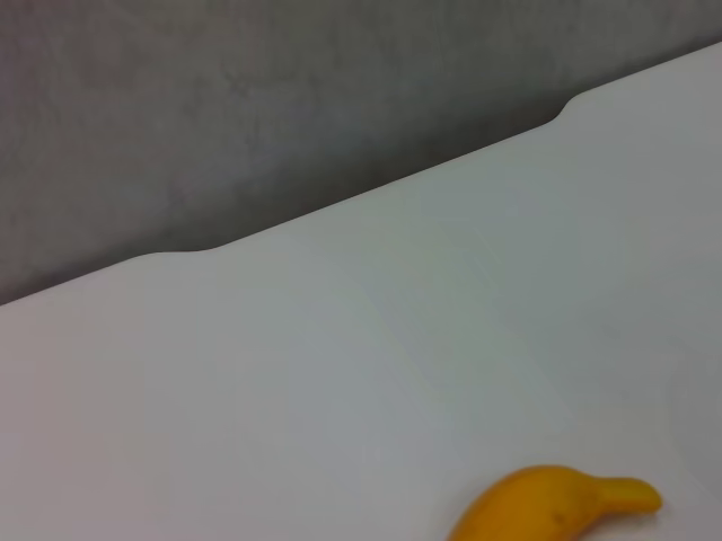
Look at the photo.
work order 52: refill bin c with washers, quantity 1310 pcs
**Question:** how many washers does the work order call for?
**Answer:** 1310 pcs

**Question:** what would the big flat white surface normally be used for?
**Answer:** it looks like a tabletop, so it's for putting things on.

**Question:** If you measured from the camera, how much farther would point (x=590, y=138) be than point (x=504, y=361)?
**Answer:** 17.3 cm

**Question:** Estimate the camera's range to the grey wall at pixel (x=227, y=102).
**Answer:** 50.1 cm

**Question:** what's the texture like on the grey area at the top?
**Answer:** mottled, with faint darker patches

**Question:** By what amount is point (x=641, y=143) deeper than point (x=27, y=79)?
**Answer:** 13.6 cm

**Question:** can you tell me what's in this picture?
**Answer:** a yellow banana-shaped object, partly cut off at the bottom, on a plain white surface with a grey area behind it.

